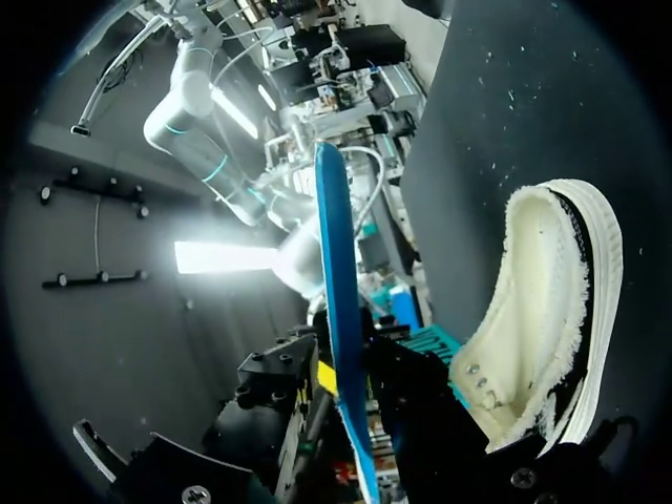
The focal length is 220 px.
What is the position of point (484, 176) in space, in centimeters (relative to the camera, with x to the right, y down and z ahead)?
(14.7, -8.4, 18.4)

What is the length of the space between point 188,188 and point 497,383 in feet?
10.499

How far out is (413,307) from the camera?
1371 mm

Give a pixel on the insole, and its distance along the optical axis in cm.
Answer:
[333, 263], 7.9 cm

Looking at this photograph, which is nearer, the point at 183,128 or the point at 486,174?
the point at 486,174

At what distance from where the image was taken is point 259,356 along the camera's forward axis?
0.077 meters

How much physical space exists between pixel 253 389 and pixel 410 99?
1.996m

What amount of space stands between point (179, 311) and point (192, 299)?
295 millimetres

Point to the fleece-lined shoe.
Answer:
[546, 327]

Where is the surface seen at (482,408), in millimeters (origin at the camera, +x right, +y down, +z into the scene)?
(115, 123, 123)

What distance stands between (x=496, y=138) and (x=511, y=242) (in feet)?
0.341

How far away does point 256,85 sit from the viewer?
4.088 m

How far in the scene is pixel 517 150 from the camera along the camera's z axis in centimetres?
11.9

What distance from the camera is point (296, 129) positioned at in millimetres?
1621

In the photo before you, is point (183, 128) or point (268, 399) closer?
point (268, 399)

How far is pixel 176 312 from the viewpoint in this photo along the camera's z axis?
208.8 cm

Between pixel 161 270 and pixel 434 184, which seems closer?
pixel 434 184

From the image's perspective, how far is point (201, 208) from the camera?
2775mm

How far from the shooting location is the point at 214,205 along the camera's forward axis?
308.0 centimetres
